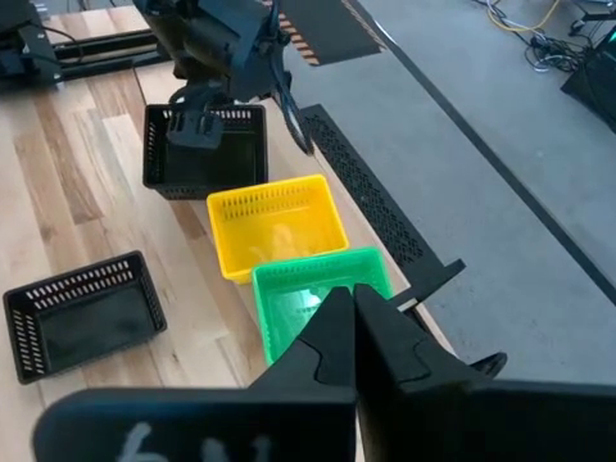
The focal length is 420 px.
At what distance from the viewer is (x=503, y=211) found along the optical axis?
1.90 m

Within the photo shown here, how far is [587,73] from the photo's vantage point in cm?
237.0

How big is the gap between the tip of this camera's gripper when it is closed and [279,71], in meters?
0.31

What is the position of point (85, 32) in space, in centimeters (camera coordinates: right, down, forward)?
(-42.4, -37.7, 78.6)

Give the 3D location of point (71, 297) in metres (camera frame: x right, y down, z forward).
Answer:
(-0.297, 0.083, 0.517)

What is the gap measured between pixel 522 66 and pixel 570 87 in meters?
0.30

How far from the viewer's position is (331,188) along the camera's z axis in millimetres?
656

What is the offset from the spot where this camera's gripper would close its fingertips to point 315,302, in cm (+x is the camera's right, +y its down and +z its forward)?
(-0.1, 7.4, 43.9)

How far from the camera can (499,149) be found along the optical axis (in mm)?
2117

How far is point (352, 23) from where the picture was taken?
2.48 meters

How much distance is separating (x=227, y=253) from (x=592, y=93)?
265.3 centimetres

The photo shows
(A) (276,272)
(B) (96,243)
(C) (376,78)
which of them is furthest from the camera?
(C) (376,78)

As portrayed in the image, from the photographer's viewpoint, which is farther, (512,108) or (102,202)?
(512,108)

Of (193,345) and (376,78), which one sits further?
(376,78)

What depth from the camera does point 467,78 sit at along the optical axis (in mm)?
2387

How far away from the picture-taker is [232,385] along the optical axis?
0.51 metres

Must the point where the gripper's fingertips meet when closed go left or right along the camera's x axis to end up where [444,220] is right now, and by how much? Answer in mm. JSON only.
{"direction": "right", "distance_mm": 582}

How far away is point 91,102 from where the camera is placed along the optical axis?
707mm

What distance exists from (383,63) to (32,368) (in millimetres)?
2279

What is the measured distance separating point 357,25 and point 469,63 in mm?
699

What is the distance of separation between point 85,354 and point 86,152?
324mm

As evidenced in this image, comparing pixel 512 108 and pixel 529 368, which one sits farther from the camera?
pixel 512 108

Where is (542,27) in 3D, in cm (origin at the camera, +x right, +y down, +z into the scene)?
(158.5, -137.7, 281.4)

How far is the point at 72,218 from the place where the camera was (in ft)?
1.94

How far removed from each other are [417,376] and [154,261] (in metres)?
0.57

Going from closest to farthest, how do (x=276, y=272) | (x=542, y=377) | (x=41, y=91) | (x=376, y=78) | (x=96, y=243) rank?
(x=276, y=272) < (x=96, y=243) < (x=41, y=91) < (x=542, y=377) < (x=376, y=78)

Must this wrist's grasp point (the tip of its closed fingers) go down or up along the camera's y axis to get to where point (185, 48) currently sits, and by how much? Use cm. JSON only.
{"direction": "up", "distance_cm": 17.5}
